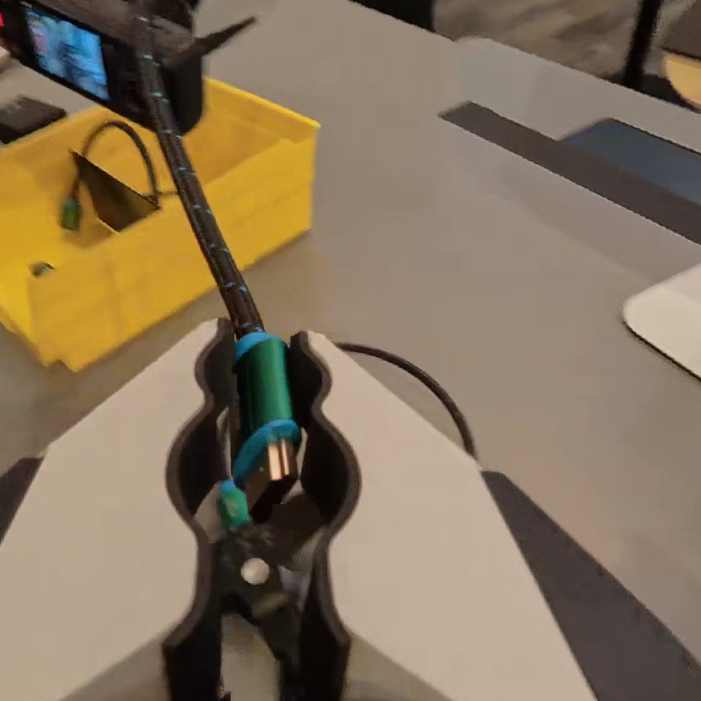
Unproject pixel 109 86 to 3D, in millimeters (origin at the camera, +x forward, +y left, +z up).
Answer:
(297, 110, 116)

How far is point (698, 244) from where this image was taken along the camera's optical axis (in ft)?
2.00

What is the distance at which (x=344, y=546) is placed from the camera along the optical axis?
80 mm

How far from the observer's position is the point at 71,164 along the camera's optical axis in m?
0.64

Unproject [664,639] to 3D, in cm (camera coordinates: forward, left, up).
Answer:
(7.4, -3.2, -3.1)

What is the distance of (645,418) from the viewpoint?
0.47 m

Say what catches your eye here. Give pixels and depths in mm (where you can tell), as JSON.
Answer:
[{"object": "yellow bin", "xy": [238, 154]}, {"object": "green HDMI plug", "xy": [260, 400], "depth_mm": 127}, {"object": "grey table", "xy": [497, 292], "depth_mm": 576}]

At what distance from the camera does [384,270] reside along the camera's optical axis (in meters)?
0.60

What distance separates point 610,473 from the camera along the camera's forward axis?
0.44 meters

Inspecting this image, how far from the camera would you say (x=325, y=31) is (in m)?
1.04

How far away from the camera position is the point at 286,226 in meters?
0.62
